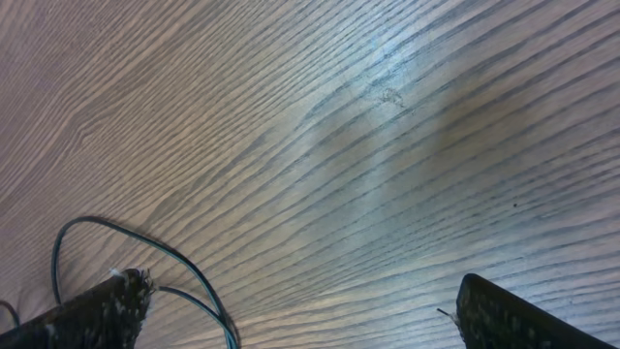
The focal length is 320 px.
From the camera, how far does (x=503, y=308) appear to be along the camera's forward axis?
0.247ft

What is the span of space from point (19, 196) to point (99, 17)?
221 millimetres

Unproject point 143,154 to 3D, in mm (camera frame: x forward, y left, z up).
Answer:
(251, 131, 15)

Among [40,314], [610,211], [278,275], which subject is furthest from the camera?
[40,314]

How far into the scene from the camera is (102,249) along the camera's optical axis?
301 millimetres

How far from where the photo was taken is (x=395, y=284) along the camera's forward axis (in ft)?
0.678

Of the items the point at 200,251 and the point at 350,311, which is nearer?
the point at 350,311

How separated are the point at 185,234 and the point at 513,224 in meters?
0.232

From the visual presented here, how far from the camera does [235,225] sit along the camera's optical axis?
9.36 inches

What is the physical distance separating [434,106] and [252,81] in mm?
112

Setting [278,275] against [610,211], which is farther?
[278,275]

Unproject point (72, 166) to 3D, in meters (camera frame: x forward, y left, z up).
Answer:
(0.284, 0.214, 0.006)

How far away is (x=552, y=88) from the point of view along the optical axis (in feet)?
0.497

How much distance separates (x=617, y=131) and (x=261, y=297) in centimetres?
24.0

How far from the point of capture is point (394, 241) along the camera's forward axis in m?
0.199

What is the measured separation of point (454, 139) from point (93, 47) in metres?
0.267

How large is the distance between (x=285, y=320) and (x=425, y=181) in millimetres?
154

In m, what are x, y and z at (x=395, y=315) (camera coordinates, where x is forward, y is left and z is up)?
(0.213, -0.060, -0.097)

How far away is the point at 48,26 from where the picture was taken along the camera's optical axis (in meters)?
0.250

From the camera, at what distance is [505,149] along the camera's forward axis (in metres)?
0.165

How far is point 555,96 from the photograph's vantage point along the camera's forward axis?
0.498 feet

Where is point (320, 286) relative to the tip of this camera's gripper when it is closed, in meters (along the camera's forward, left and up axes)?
(0.132, -0.009, -0.047)

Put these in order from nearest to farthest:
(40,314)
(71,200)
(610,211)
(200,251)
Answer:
(610,211) < (200,251) < (71,200) < (40,314)

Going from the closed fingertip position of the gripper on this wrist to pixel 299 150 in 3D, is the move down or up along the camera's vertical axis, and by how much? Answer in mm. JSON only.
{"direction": "up", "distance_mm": 49}

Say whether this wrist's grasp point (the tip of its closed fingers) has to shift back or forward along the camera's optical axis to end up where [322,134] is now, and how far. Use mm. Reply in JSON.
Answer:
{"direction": "forward", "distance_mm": 101}

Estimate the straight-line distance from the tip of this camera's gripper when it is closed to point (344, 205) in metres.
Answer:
0.113

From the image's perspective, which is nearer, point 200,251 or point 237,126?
point 237,126
